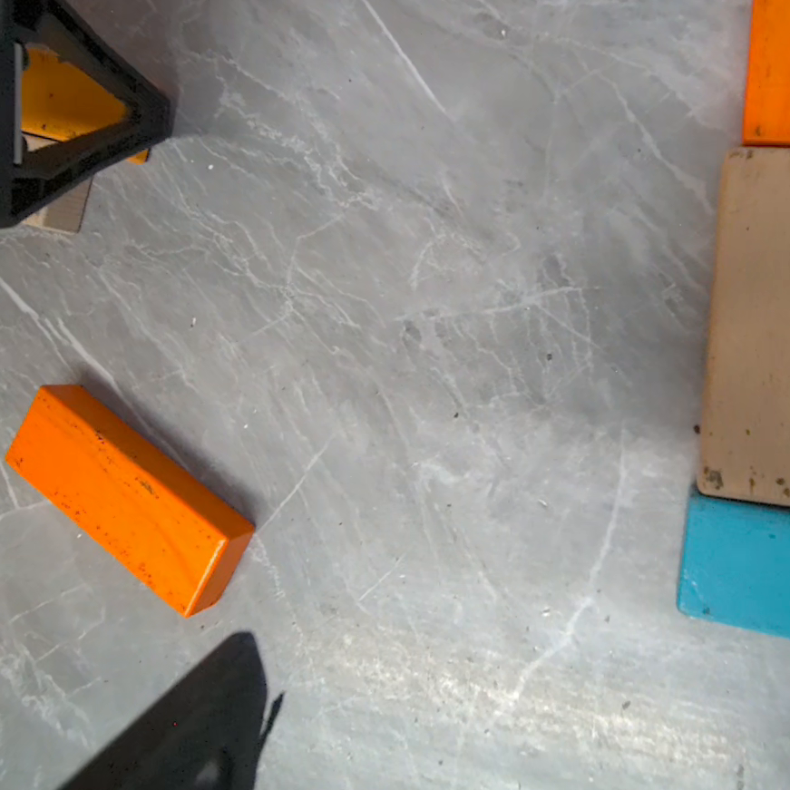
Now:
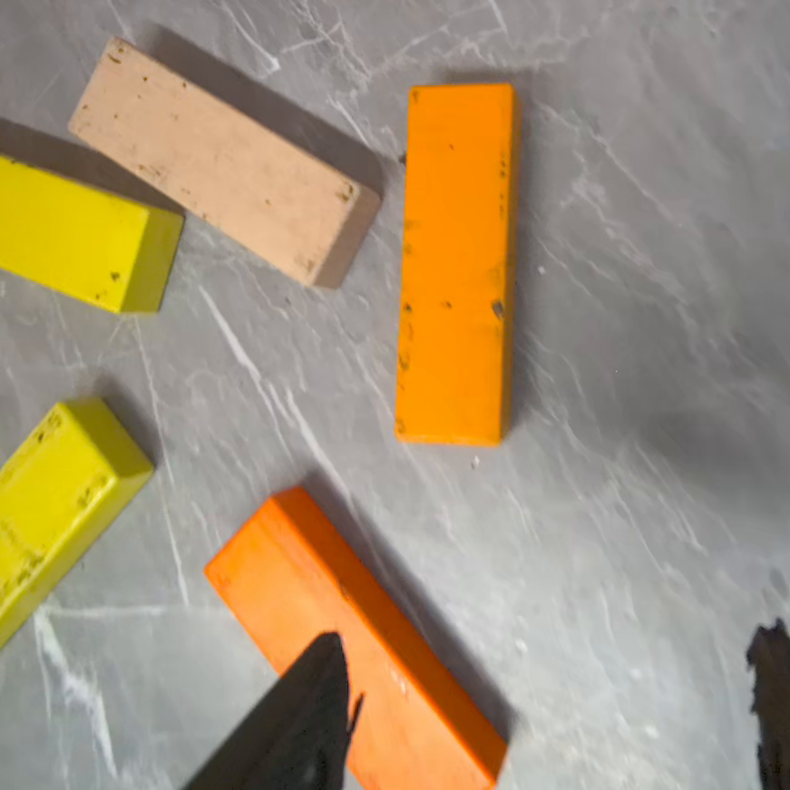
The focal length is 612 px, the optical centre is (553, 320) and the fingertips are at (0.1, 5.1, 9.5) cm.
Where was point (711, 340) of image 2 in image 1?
[331, 172]
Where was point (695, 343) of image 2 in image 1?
[320, 179]
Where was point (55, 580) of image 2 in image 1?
out of view
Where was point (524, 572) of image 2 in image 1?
[241, 390]
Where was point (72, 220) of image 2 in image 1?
out of view
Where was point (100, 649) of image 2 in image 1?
out of view
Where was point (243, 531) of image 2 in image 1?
[27, 418]
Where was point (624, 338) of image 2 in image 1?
[273, 193]
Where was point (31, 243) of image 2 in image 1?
out of view
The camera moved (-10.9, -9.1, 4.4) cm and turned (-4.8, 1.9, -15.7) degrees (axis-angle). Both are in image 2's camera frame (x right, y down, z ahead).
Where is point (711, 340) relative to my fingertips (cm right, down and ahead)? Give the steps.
In image 1: (331, 172)
Lens distortion: small
With the camera's turn undone = (331, 172) rotated by (4.8, -1.9, 15.7) degrees = (359, 55)
Parallax in x = 359 - 711 = -352 px
Pixels from centre = 359 - 553 = -194 px
Depth = (focal length × move right - pixels from centre × move ahead) / parallax = (612 × (-10.9) - (-194) × 4.4) / (-352) = (-6670.8 - (-853.6)) / (-352) = -5817.2 / (-352) = 16.5 cm
Right of the camera = (x - centre x) × depth / focal length = (711 - 553) × 16.5 / 612 = 4.3 cm
Down from the camera = (y - centre y) × depth / focal length = (340 - 320) × 16.5 / 612 = 0.5 cm
From the fingertips = (right, down, depth) - fingertips = (4.3, 0.5, 16.5) - (0.1, 5.1, 9.5) = (4.2, -4.6, 7.0) cm
Would the fingertips close on that exact spot? no
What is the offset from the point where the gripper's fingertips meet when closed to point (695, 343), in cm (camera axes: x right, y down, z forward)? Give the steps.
In image 1: (320, 179)
Lens distortion: small
With the camera's turn undone = (320, 179) rotated by (4.8, -1.9, 15.7) degrees = (346, 59)
Parallax in x = 346 - 695 = -349 px
Pixels from centre = 346 - 553 = -207 px
Depth = (focal length × move right - pixels from centre × move ahead) / parallax = (612 × (-10.9) - (-207) × 4.4) / (-349) = (-6670.8 - (-910.8)) / (-349) = -5760 / (-349) = 16.5 cm
Right of the camera = (x - centre x) × depth / focal length = (695 - 553) × 16.5 / 612 = 3.8 cm
Down from the camera = (y - centre y) × depth / focal length = (343 - 320) × 16.5 / 612 = 0.6 cm
From the fingertips = (right, down, depth) - fingertips = (3.8, 0.6, 16.5) - (0.1, 5.1, 9.5) = (3.7, -4.5, 7.0) cm
Would the fingertips close on that exact spot? no
